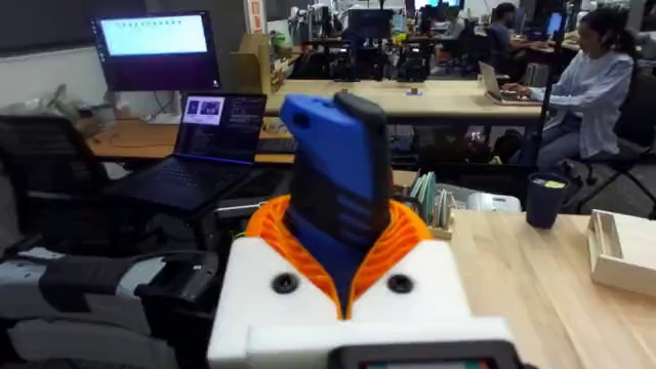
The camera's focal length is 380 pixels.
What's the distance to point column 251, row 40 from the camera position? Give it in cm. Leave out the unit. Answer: 234.5
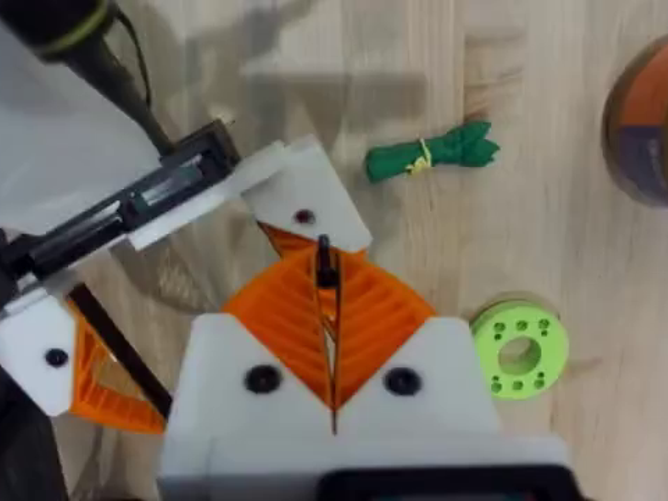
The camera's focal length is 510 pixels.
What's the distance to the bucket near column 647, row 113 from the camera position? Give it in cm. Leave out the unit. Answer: 34.7
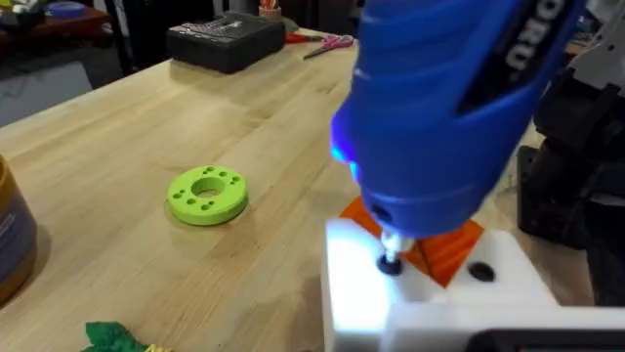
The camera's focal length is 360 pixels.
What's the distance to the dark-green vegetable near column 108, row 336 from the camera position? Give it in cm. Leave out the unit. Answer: 25.9
